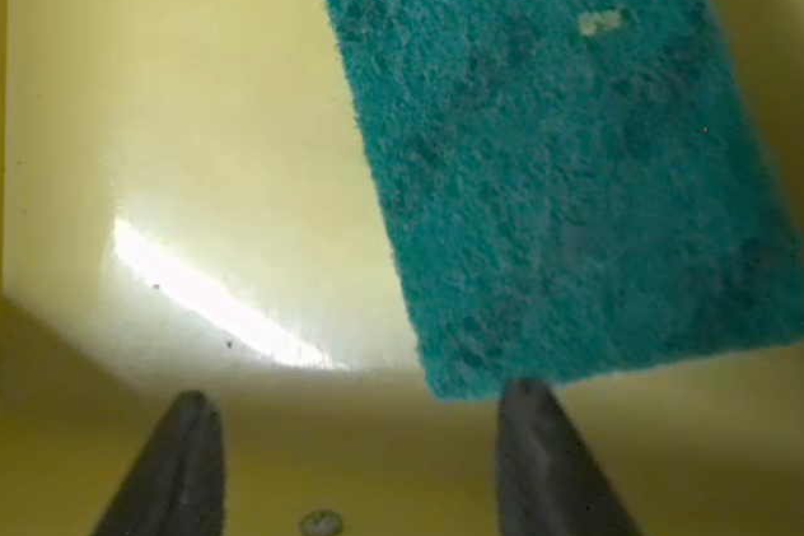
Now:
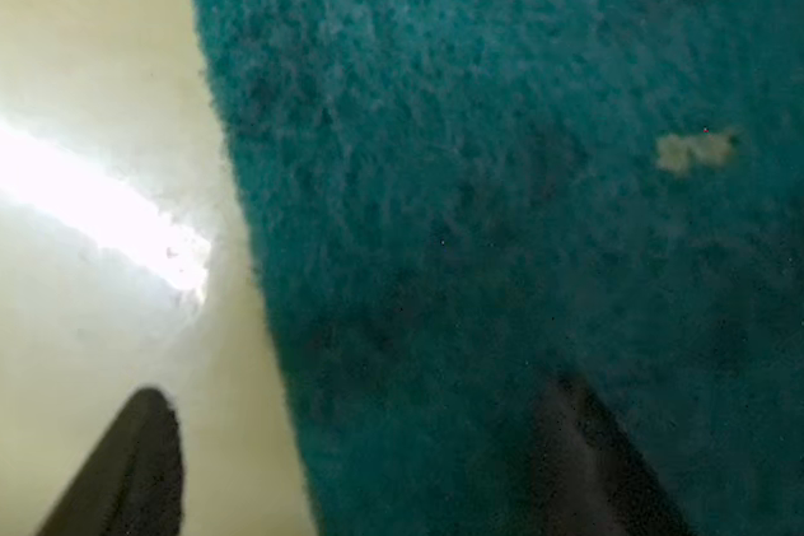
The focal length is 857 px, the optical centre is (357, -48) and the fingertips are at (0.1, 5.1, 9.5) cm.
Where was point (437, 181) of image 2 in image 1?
[455, 56]
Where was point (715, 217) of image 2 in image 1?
[619, 62]
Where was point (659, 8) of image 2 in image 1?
out of view
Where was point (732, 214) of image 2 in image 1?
[628, 60]
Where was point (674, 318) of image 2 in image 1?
[600, 128]
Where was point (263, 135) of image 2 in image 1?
[356, 37]
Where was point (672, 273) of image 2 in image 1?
[595, 99]
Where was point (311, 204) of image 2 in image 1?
[385, 76]
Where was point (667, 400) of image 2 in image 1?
[601, 183]
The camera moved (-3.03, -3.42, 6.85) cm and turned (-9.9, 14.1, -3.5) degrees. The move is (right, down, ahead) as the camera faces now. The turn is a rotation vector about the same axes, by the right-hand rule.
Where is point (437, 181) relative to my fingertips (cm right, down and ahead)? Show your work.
Same point in image 1: (455, 56)
Lens distortion: small
Corrected for the turn = (455, 56) rotated by (9.9, -14.1, 3.5) degrees = (241, -94)
Disparity in y = -94 - 181 = -275 px
Pixels from centre = -94 - (-48) = -46 px
Depth = (focal length * move down - pixels from centre * move ahead) / disparity = (857 * (-3.42) - (-46) * 6.85) / (-275) = (-2930.94 - (-315.1)) / (-275) = -2615.84 / (-275) = 9.5 cm
Right of the camera = (x - centre x) * depth / focal length = (437 - 357) * 9.5 / 857 = 0.9 cm
Down from the camera = (y - centre y) * depth / focal length = (181 - (-48)) * 9.5 / 857 = 2.5 cm
From the fingertips = (right, down, depth) - fingertips = (0.9, 2.5, 9.5) - (0.1, 5.1, 9.5) = (0.8, -2.6, 0.0) cm
If I closed now, would that point be between the fingertips? no
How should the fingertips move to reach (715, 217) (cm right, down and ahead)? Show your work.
Same point in image 1: (619, 62)
Lens distortion: small
Corrected for the turn = (619, 62) rotated by (9.9, -14.1, 3.5) degrees = (397, -80)
Disparity in x = 397 - 715 = -318 px
Pixels from centre = 397 - 357 = 40 px
Depth = (focal length * move right - pixels from centre * move ahead) / disparity = (857 * (-3.03) - 40 * 6.85) / (-318) = (-2596.71 - 274) / (-318) = -2870.71 / (-318) = 9.0 cm
Right of the camera ≈ 3.8 cm
Down from the camera ≈ 2.6 cm
From the fingertips = (right, down, depth) - fingertips = (3.8, 2.6, 9.0) - (0.1, 5.1, 9.5) = (3.7, -2.5, -0.5) cm
If I closed now, would that point be between the fingertips? no
